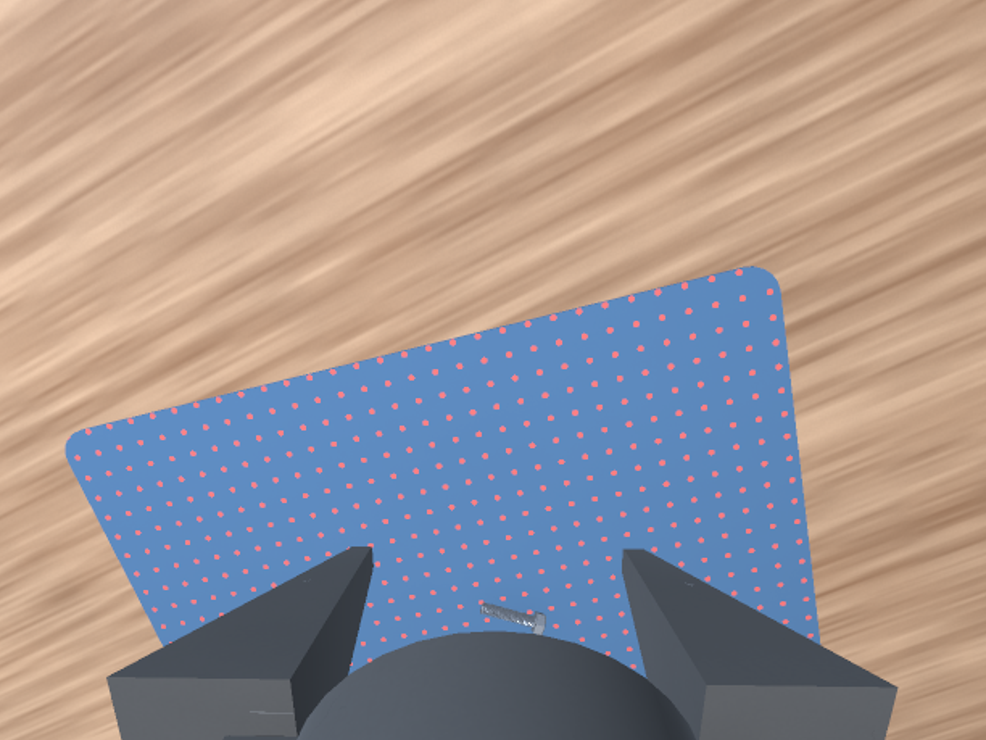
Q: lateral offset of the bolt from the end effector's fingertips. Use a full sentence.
The left-right offset of the bolt with respect to the end effector is 0.8 cm right.

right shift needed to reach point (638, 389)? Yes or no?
Yes.

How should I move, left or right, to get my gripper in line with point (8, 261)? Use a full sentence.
In the photo, point (8, 261) is found to the left of the gripper.

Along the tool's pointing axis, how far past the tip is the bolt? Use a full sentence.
For the fingertips to be even with the bolt, the arm must advance 6.0 cm.

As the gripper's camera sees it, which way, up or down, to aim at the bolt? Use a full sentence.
Aiming the end effector at the bolt requires, in the camera image, a move down.

